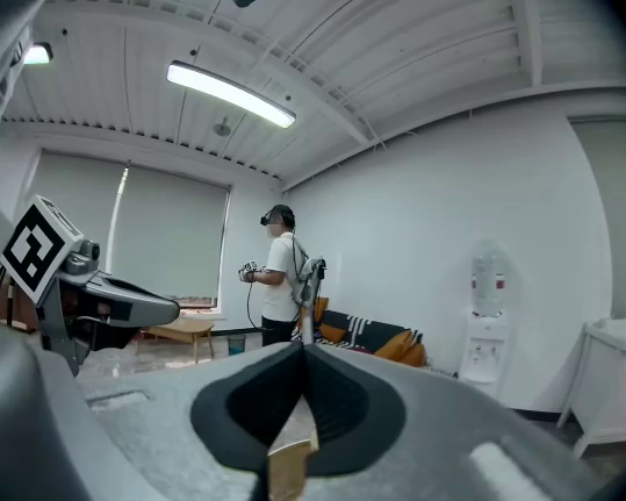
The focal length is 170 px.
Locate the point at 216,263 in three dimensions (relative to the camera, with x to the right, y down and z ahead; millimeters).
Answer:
(-1614, 212, 2672)

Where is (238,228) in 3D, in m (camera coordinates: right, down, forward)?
(-1.286, -0.390, 2.857)

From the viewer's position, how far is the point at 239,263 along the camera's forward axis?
283.0 cm

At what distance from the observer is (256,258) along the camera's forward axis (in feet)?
9.870

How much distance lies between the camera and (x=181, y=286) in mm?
2252

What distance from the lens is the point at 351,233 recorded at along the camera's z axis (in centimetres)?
221.0

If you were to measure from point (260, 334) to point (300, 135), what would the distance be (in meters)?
3.272

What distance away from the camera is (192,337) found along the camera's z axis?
1418mm

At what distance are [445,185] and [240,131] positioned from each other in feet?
8.294

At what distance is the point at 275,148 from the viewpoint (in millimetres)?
2399

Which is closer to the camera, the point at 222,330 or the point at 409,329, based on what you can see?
the point at 409,329

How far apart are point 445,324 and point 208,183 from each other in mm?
3716

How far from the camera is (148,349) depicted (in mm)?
1474

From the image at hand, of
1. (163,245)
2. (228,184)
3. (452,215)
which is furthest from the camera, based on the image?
(228,184)

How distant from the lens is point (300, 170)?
2.965 m

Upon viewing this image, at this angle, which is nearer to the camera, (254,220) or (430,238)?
(430,238)

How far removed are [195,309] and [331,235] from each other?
2.441m

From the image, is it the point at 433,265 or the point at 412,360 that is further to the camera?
the point at 433,265

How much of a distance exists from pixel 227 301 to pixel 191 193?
1906 millimetres

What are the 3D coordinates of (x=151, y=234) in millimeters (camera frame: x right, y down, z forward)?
(-2372, -254, 1978)

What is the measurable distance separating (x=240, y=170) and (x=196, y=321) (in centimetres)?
248.0

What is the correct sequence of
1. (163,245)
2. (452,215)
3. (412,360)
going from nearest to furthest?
(412,360), (452,215), (163,245)

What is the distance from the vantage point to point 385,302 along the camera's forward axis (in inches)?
68.62
